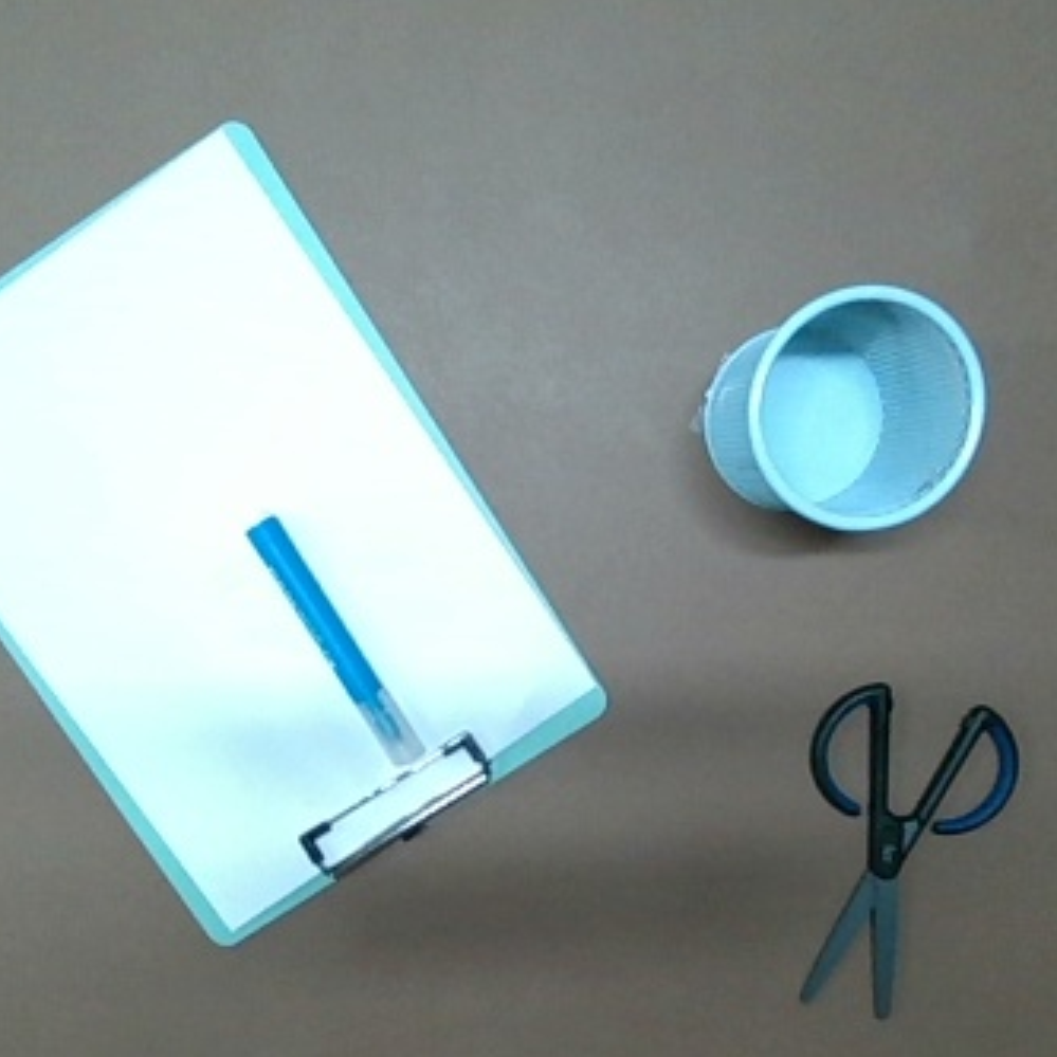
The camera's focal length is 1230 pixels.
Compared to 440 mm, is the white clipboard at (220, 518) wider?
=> nope
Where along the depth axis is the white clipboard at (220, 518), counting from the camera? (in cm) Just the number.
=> 55.9
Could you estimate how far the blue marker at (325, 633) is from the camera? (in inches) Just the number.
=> 21.8
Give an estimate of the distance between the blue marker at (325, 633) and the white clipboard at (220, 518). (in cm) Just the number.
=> 7.2
